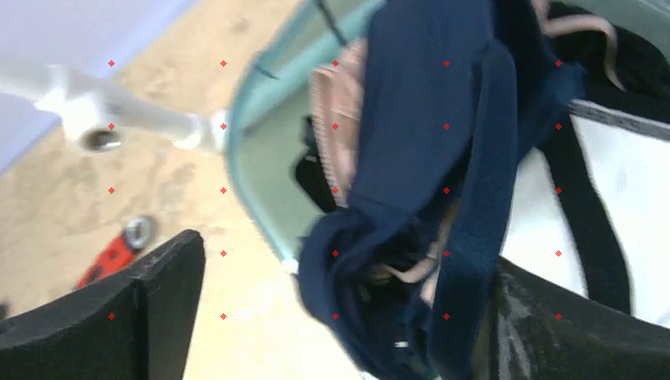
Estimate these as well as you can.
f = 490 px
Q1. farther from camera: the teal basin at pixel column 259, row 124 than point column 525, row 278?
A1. Yep

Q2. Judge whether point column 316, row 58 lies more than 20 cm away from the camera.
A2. Yep

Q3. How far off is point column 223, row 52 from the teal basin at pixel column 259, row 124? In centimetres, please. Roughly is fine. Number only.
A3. 18

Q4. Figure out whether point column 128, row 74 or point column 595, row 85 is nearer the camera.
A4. point column 595, row 85

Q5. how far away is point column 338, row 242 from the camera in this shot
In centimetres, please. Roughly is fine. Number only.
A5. 26

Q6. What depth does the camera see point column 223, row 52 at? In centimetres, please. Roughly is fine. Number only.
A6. 51

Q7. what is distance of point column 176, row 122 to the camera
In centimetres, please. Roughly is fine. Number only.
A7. 42

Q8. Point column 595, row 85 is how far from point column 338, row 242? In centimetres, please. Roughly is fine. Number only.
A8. 15

